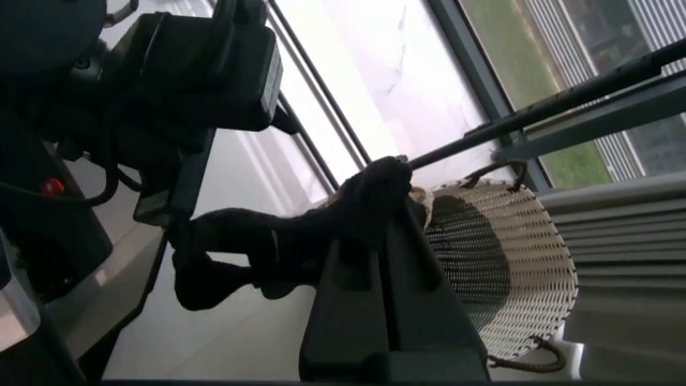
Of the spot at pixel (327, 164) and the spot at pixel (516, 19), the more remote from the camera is the spot at pixel (516, 19).
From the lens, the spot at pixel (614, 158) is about 115.2 cm away.
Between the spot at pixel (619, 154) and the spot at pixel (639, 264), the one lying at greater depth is the spot at pixel (619, 154).
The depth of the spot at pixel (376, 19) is 119.4 cm.
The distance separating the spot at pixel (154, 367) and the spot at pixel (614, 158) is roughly 146.3 cm.
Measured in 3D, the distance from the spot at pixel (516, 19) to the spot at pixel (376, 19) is 48.6 cm.
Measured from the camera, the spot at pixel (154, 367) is 73.8 cm away.
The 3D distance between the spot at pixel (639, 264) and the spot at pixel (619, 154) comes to 37.7 cm.
